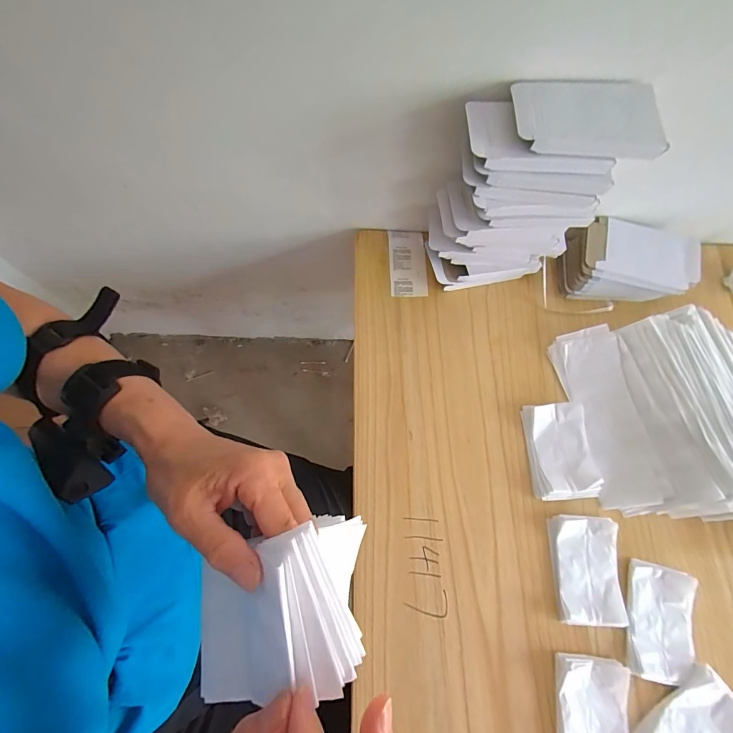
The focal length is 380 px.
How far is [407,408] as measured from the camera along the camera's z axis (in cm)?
55.6

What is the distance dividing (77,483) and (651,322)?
0.69m

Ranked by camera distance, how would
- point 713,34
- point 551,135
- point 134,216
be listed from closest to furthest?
point 551,135 < point 713,34 < point 134,216

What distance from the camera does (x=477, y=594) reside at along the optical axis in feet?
1.62

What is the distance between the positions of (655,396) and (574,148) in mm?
357

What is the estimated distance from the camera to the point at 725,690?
17.92 inches

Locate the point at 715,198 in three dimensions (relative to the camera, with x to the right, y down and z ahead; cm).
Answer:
(54.9, -26.5, 60.1)

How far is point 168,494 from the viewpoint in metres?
0.22

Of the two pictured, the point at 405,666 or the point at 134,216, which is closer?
the point at 405,666

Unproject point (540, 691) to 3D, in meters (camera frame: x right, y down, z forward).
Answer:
(0.209, 0.389, 0.457)

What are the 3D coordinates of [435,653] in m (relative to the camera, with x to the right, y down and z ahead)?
(0.084, 0.353, 0.469)

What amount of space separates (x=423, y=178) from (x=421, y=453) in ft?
1.28

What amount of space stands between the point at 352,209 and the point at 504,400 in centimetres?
37.6

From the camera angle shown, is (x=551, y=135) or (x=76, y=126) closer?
(x=551, y=135)

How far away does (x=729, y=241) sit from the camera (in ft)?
2.16

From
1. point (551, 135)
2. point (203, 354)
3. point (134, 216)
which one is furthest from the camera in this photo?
point (203, 354)

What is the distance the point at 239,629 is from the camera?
22.6 centimetres

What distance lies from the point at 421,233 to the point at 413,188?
90 mm

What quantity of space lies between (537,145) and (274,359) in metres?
0.82

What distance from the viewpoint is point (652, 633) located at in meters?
0.48

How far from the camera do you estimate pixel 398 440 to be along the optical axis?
0.54 m

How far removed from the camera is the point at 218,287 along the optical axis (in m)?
0.81

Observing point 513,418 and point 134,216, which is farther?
point 134,216
